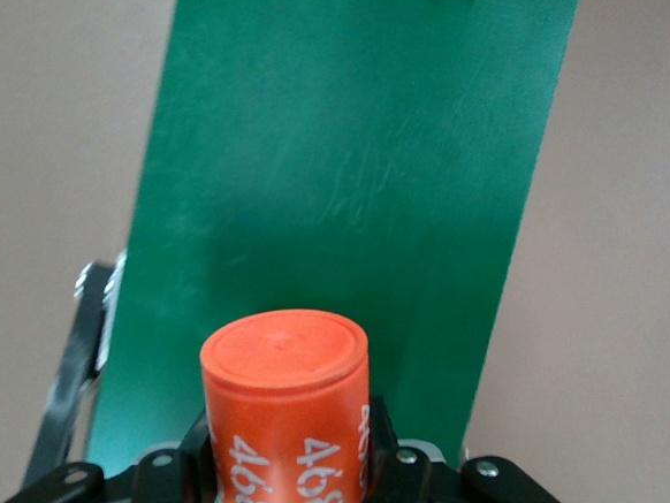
Operator: If I'm looking through this camera, how far away is the smooth orange cylinder seen at (286, 412)? (in mm) Tell me briefly.
Robot: Looks like 102 millimetres.
Operator: If I'm looking through this camera, how far away is the point at (449, 183)? (in mm) Tell me briefly.
Robot: Looks like 171 millimetres.
Operator: If I'm looking through this camera, how far away is the point at (146, 90)? (in mm) Tell me briefly.
Robot: Looks like 228 millimetres.
Operator: If I'm looking through this camera, how far away is the point at (328, 122)? (in mm) Tell me briefly.
Robot: Looks like 165 millimetres.
Operator: If I'm looking through this camera, how far away is the point at (421, 441)? (in mm) Tell me briefly.
Robot: Looks like 175 millimetres.
